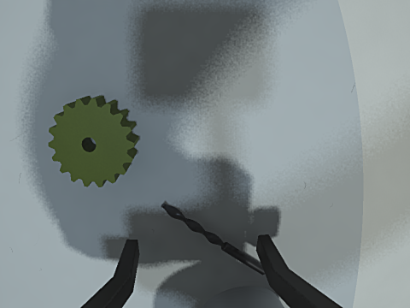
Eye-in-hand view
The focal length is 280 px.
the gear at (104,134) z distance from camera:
4.6 in
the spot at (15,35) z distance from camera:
4.3 in
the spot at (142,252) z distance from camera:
6.0 in
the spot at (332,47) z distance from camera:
4.9 in
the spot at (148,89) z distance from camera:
4.9 in
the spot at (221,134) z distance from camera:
5.3 in
